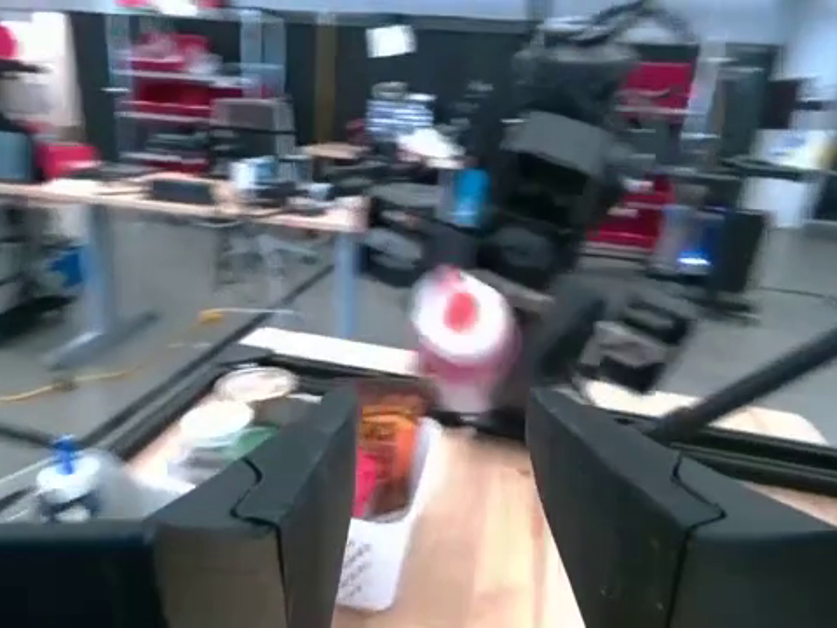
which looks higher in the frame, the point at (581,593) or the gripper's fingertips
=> the gripper's fingertips
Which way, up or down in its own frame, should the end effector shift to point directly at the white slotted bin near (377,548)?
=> down
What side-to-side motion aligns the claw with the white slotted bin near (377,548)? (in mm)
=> left 23mm
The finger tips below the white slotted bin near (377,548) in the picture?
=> no
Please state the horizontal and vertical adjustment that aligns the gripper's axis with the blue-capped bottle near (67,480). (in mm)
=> left 226mm; down 169mm
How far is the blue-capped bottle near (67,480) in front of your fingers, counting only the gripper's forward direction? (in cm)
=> 21.1cm
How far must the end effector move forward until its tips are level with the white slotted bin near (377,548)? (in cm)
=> 20.5cm
